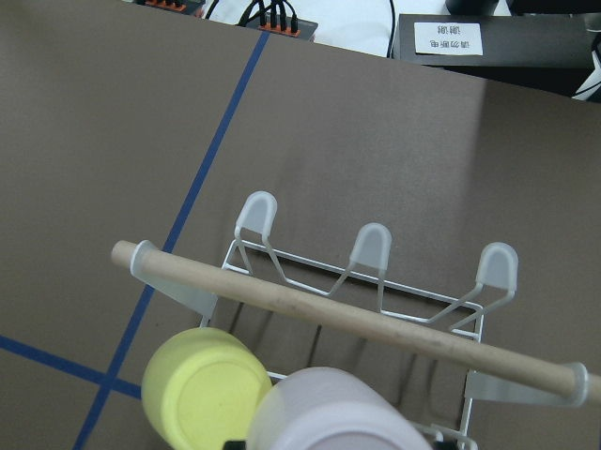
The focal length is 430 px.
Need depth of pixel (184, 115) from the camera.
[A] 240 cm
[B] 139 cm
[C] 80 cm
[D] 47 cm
D
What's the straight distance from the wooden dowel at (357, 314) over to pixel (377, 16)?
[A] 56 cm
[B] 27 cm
A
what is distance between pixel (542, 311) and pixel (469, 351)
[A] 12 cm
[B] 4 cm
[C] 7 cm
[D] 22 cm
D
